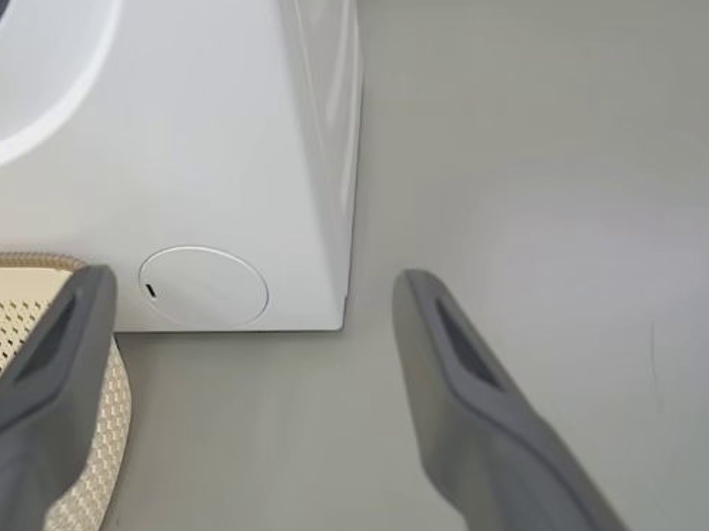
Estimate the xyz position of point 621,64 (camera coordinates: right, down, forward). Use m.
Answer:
(0.288, -0.218, 0.786)

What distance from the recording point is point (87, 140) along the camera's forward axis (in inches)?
16.79

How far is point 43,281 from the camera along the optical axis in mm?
511

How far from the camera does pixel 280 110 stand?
0.404 meters

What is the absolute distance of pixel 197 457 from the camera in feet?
1.701

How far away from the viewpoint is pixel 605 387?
525 millimetres

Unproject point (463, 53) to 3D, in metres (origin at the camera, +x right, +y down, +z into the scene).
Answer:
(0.134, -0.254, 0.843)

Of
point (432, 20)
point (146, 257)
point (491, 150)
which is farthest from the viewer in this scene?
point (432, 20)

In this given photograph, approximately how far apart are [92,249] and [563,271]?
1.224 feet

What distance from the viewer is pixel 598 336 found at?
55.4cm

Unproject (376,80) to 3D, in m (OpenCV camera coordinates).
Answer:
(0.030, -0.218, 0.823)

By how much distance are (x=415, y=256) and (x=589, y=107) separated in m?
0.265

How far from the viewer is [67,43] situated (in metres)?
0.390

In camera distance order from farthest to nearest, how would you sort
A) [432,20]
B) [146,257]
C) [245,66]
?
[432,20]
[146,257]
[245,66]

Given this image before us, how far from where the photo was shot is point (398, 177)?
70.3 cm

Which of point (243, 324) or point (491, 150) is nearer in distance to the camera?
point (243, 324)

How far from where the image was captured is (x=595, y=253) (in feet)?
1.996

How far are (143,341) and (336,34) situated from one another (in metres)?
0.310

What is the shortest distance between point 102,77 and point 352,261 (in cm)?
30.2

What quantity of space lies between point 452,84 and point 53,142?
49.9 cm

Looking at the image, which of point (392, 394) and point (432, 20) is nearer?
point (392, 394)

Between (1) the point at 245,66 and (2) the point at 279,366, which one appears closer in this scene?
(1) the point at 245,66

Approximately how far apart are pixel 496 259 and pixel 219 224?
0.253m
